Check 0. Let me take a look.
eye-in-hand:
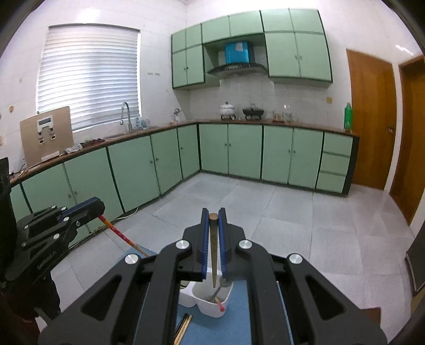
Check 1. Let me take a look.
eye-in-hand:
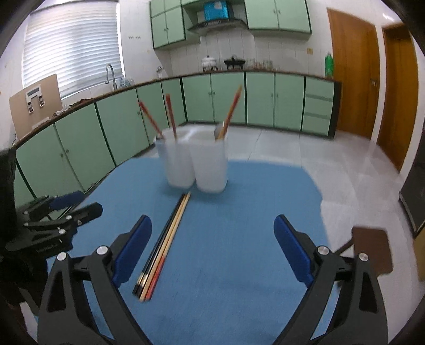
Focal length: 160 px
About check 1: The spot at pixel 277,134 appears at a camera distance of 1.84 m.
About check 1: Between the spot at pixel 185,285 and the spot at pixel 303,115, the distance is 2.04 m.
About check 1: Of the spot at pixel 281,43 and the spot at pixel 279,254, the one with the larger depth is the spot at pixel 281,43.
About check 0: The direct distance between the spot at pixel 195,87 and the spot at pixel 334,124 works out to 2.19 m.
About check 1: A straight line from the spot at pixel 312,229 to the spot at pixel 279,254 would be 0.09 m long.
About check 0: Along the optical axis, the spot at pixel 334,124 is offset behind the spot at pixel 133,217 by 0.25 m.
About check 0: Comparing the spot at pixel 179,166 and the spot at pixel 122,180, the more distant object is the spot at pixel 179,166.
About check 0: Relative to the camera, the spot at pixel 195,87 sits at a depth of 2.37 m.
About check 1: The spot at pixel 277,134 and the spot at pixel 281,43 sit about 1.39 m from each other.
